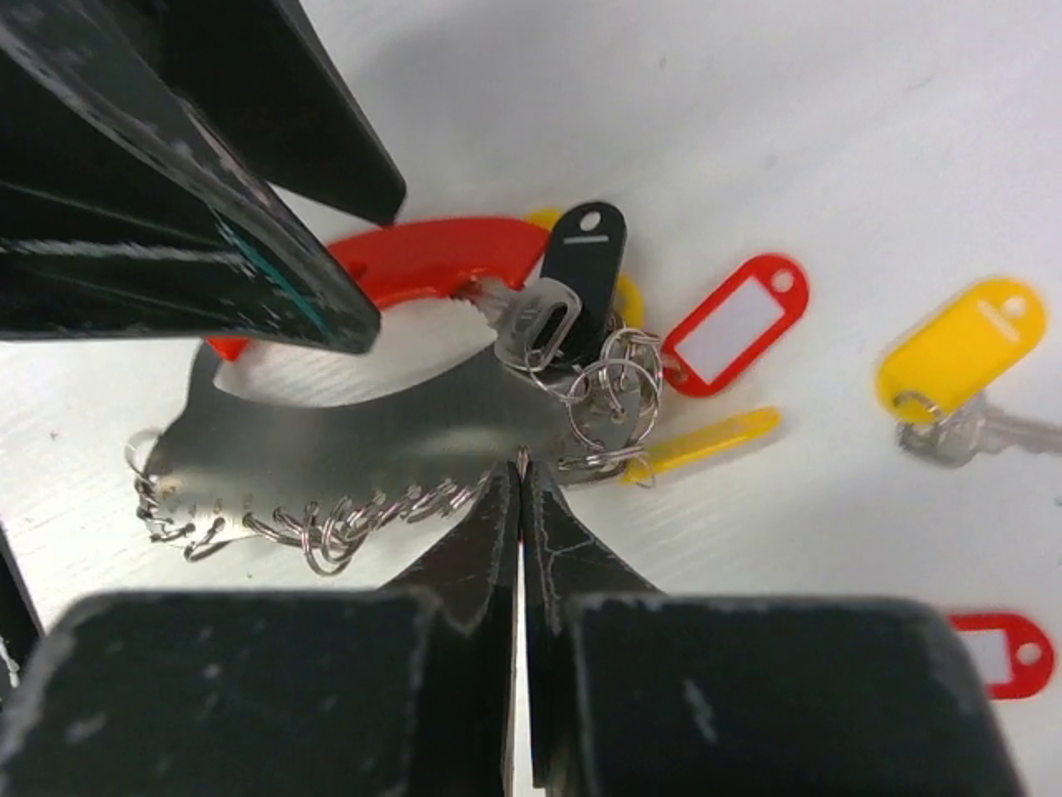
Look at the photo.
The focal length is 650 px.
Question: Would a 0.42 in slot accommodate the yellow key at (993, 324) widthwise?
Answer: no

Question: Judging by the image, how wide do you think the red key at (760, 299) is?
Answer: 0.9 in

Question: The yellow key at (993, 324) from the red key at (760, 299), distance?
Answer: 2.4 in

